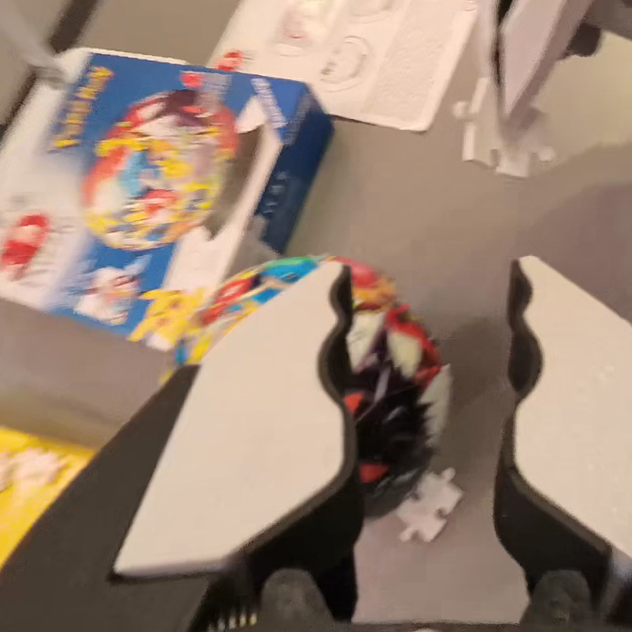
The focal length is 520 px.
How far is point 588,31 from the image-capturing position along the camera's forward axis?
186mm

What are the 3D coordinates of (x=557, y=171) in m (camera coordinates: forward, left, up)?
(0.298, -0.154, 0.092)

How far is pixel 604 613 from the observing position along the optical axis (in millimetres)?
61

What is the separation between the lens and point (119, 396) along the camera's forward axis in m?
0.40

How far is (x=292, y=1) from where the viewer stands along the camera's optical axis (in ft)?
1.45

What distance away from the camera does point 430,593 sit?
267mm

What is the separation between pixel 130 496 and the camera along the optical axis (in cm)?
7.7

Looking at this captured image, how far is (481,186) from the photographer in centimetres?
31.9

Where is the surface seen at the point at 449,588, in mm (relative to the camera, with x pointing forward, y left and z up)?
(263, -73, -141)

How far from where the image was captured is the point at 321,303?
0.370 feet

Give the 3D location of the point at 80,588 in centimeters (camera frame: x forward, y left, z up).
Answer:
(6.7, 2.5, -3.1)

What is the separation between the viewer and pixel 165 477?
79mm
